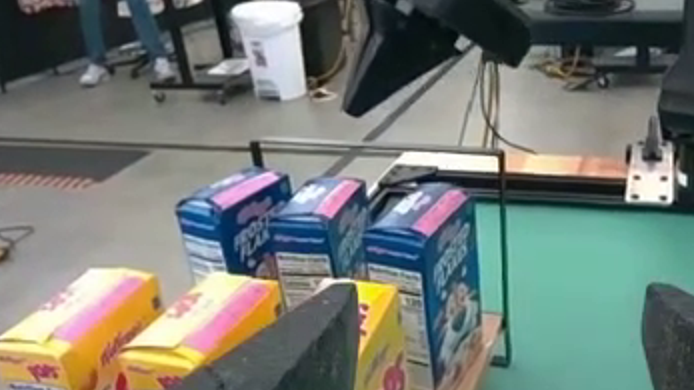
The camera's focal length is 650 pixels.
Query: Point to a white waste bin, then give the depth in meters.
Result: (275, 49), 4.36 m
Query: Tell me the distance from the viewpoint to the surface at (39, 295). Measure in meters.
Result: 2.52
